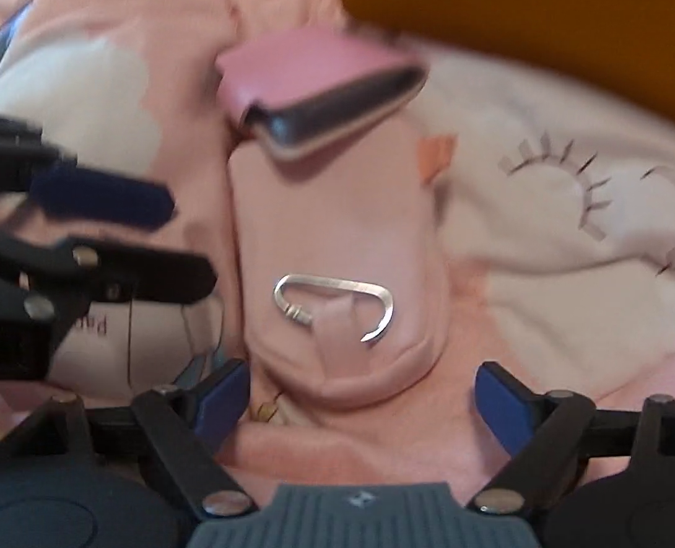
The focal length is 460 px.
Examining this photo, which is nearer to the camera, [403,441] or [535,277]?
[403,441]

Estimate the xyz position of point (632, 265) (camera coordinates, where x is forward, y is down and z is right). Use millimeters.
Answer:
(184, -3, 137)

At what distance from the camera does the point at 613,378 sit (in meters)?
0.168

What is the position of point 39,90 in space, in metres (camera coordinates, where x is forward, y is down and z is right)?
(0.178, -0.086, -0.146)

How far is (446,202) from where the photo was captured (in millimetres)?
212

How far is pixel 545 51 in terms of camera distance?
20.5cm

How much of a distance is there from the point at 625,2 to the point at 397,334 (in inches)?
7.06

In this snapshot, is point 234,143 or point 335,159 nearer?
point 335,159

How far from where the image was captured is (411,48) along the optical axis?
0.812 feet

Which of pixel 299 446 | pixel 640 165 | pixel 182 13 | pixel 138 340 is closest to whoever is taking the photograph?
pixel 138 340

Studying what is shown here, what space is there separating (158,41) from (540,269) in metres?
0.225

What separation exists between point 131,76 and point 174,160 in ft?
0.171

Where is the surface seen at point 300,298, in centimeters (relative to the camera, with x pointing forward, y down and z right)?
(17.3, 0.9, -1.4)

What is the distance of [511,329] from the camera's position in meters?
0.190

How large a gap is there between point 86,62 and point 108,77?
0.021m

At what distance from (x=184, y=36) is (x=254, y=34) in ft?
0.200

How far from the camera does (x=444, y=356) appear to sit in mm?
184

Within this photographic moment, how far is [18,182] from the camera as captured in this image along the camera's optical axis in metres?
0.138

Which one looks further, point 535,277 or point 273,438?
point 535,277

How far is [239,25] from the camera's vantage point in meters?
0.273

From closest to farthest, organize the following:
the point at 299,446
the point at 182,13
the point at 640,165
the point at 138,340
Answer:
the point at 138,340 → the point at 299,446 → the point at 640,165 → the point at 182,13

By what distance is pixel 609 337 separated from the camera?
17.6 centimetres

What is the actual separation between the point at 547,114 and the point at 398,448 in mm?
172
